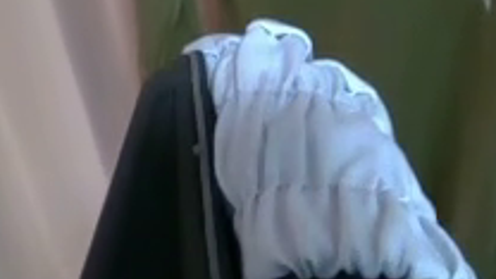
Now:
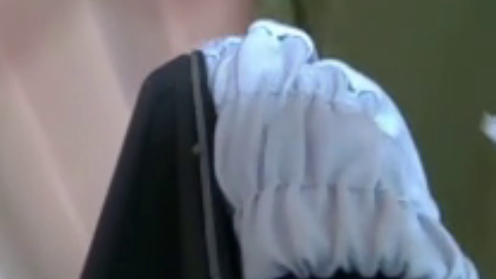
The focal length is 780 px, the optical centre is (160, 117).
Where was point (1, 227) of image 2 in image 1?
out of view
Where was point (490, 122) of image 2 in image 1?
out of view
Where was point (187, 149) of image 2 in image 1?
on the gripper
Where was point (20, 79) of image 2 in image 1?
out of view
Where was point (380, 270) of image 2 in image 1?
on the gripper
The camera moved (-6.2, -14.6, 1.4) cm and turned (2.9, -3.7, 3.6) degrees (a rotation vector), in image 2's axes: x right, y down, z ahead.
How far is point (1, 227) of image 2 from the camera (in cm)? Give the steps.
Match in image 1: out of view, so can't triangulate
Estimated depth ≈ 70.0 cm
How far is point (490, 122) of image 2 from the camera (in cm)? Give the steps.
Match in image 1: out of view, so can't triangulate
Estimated depth ≈ 46.7 cm
